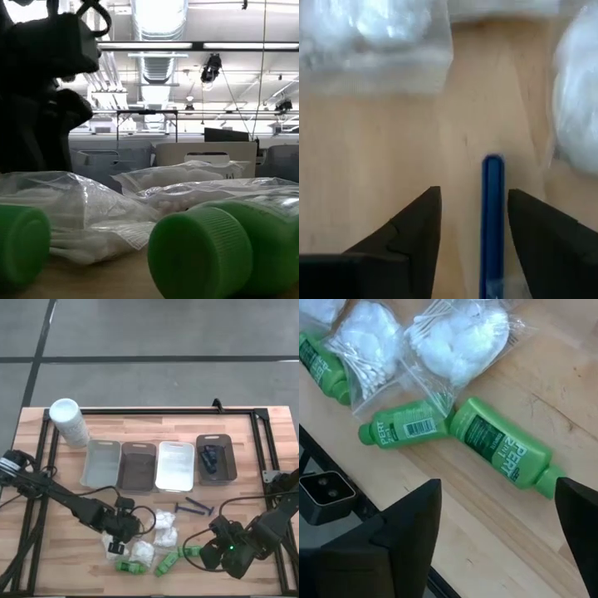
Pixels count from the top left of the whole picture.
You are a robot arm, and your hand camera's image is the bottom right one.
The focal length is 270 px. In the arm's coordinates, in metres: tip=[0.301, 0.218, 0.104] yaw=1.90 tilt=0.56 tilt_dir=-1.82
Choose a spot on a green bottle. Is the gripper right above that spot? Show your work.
Green bottle: pixel (500, 448)
Spot straight below the gripper: (556, 465)
Offset right in the picture ~ -0.038 m
Offset up in the picture ~ 0.012 m
Picture right, in the arm's axes = (cos(yaw), sin(yaw)) = (cos(1.90), sin(1.90)) = (-0.323, 0.946)
Picture up, in the arm's axes = (-sin(yaw), cos(yaw)) = (-0.946, -0.323)
Move = offset right * picture right + offset up * picture up = -0.038 * (-0.323, 0.946) + 0.012 * (-0.946, -0.323) = (0.001, -0.040) m
New position = tip + move = (0.301, 0.218) + (0.001, -0.040) = (0.302, 0.178) m
Length of the move = sqrt(0.001**2 + (-0.040)**2) = 0.040 m
Lined up (within 0.02 m)? 0.040 >= 0.02, so no
